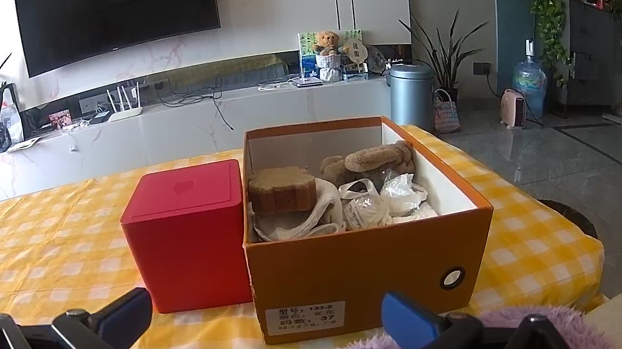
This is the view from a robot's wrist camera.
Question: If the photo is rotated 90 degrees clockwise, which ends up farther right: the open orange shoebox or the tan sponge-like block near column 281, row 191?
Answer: The tan sponge-like block.

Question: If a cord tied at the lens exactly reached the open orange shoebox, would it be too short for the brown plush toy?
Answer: Yes.

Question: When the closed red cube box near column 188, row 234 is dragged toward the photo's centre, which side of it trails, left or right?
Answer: Left.

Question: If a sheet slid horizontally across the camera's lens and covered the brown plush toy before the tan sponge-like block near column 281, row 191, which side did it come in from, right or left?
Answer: Right.

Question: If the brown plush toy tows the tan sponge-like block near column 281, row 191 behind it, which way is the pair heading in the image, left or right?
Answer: Right.

